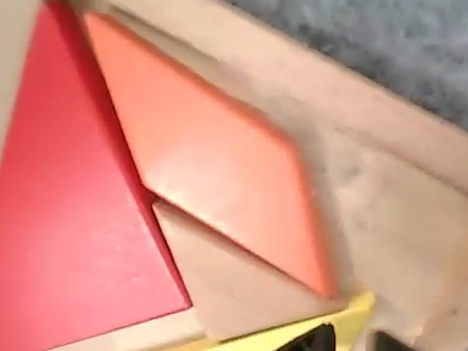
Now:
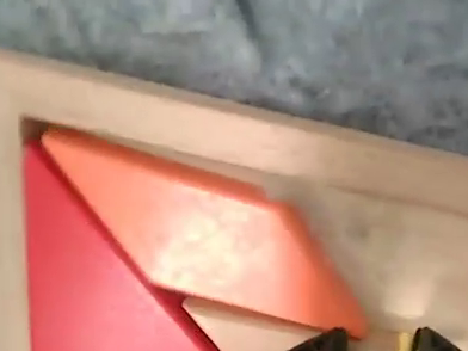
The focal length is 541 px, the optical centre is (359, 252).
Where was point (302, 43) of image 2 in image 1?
out of view
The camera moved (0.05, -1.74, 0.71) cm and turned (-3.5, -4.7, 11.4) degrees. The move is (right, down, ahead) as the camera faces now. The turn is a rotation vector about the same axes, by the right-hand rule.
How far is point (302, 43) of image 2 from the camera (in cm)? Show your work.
In image 1: out of view, so can't triangulate
Depth ≈ 9.9 cm
